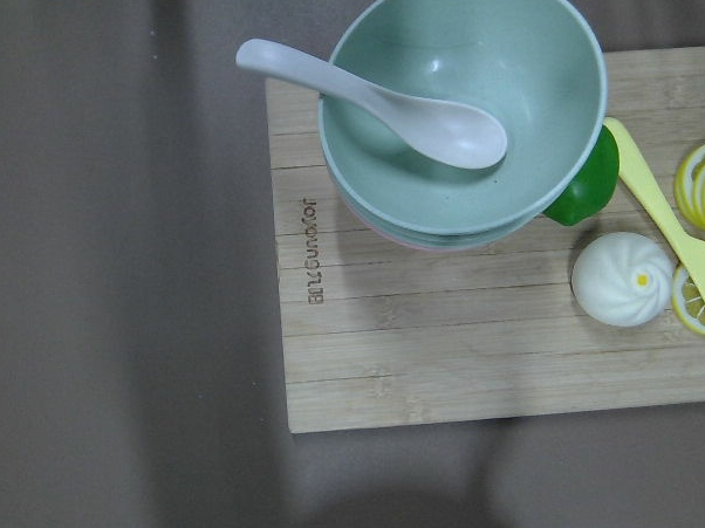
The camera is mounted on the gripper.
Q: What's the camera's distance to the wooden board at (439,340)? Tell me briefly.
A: The wooden board at (439,340) sits about 0.362 m away.
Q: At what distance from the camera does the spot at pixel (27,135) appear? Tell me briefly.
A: Estimated at 0.372 m.
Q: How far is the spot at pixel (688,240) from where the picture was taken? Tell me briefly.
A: It's roughly 0.359 m from the lens.
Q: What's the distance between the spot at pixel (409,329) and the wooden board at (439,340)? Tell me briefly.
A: Looks like 0.021 m.
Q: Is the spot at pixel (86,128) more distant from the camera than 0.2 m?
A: yes
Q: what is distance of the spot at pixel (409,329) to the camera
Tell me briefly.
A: Its depth is about 0.362 m.
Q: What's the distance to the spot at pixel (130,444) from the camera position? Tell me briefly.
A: Somewhere near 0.363 m.
